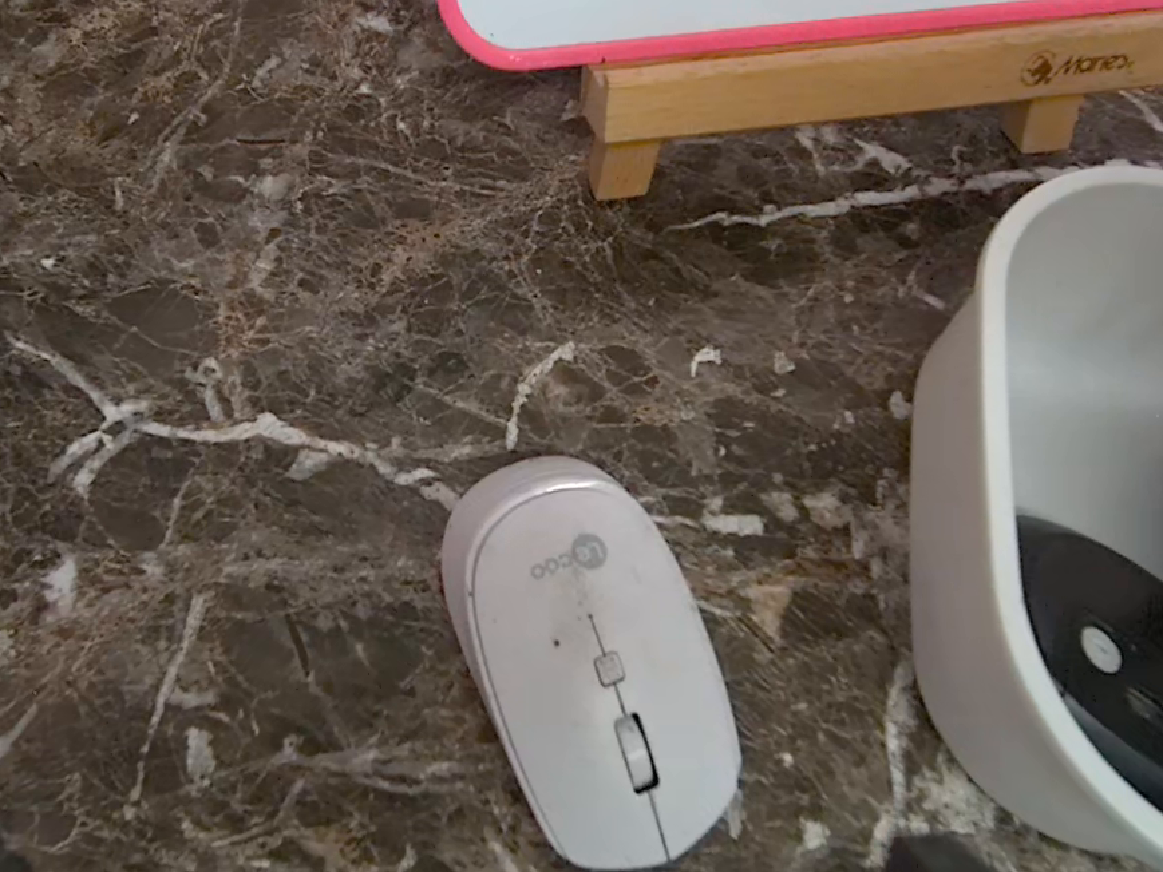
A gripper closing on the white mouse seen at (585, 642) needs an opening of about 56 mm.
